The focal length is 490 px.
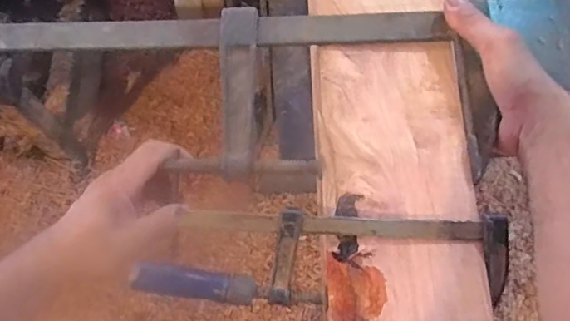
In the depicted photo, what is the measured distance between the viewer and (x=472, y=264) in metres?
0.378

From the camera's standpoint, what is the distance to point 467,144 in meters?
0.408

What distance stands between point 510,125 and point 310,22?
193 millimetres

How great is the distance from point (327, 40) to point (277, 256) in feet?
0.654

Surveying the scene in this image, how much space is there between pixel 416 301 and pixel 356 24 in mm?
244

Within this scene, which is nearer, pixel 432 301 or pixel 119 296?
pixel 432 301

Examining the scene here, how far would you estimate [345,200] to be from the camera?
1.305ft

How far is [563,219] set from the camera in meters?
0.325

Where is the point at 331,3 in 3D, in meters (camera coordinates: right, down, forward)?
(0.043, -0.146, 0.459)

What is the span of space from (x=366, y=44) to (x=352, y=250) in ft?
0.615

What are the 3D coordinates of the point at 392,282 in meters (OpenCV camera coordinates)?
(0.083, 0.094, 0.374)

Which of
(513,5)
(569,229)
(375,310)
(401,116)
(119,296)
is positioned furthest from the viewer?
(119,296)

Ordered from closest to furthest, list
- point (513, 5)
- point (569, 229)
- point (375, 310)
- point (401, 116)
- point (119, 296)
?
point (569, 229) → point (375, 310) → point (401, 116) → point (513, 5) → point (119, 296)

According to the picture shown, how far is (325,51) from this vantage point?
0.444 m

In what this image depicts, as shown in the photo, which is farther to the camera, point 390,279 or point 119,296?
point 119,296

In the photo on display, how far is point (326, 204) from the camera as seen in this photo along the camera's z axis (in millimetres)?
397

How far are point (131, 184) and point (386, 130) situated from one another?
22.0cm

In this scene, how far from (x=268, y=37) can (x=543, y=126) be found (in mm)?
238

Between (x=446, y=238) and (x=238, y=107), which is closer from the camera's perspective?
(x=446, y=238)

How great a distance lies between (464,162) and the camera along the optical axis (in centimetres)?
40.5

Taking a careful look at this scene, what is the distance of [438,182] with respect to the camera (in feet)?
1.316

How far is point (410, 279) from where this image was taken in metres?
0.374

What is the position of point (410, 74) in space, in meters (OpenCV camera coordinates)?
(0.112, -0.076, 0.437)
